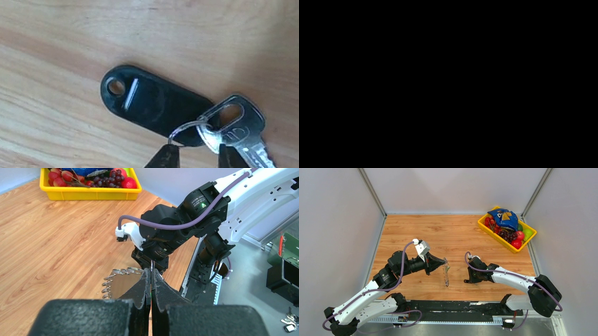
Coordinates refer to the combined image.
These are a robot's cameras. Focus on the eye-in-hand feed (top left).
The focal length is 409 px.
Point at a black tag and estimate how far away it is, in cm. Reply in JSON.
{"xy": [148, 99], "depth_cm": 15.8}
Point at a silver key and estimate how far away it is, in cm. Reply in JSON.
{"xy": [248, 139], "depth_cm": 15.8}
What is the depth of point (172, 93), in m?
0.15
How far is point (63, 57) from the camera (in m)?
0.16
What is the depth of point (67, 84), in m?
0.17
